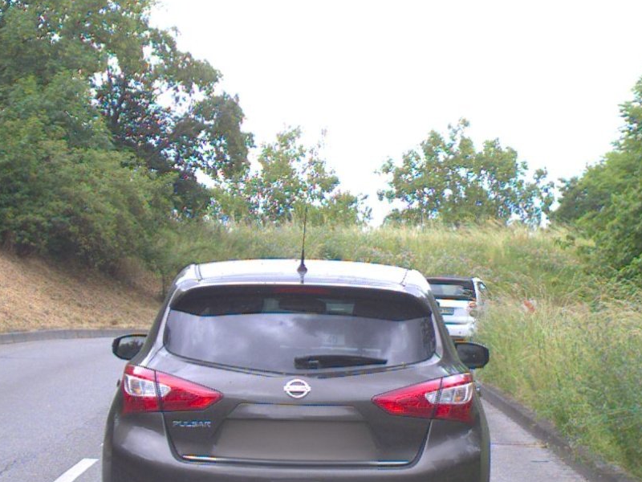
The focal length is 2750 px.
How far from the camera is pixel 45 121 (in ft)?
198

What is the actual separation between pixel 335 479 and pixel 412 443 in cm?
37

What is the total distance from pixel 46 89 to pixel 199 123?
33.9 ft

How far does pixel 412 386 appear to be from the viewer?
11921mm

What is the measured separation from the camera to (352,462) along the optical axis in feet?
38.6

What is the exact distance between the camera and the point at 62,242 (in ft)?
198

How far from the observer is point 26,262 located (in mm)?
58844

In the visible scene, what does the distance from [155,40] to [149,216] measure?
642 cm

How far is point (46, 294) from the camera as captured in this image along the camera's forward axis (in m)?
56.8

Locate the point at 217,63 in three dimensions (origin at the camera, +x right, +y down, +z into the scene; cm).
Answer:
(-273, -464, 7224)

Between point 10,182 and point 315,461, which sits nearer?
point 315,461

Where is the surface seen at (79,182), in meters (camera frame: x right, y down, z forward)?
(-5.32, -1.27, 60.53)

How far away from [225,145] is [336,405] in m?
60.1

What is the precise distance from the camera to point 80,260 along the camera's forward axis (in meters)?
61.8

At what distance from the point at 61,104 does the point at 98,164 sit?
6.01 feet

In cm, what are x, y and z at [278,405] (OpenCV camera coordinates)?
(-18, 69, 1166)

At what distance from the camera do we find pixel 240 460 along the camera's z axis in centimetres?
1177

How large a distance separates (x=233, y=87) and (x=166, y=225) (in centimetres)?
1213

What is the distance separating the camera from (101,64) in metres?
64.9
